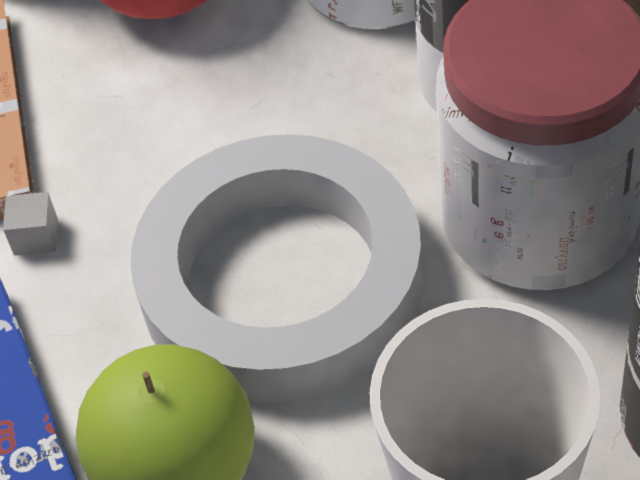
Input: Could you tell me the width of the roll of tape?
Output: 4.4 inches
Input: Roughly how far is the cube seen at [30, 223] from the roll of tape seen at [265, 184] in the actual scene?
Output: 3.8 inches
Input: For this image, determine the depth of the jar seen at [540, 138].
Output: 20.9 inches
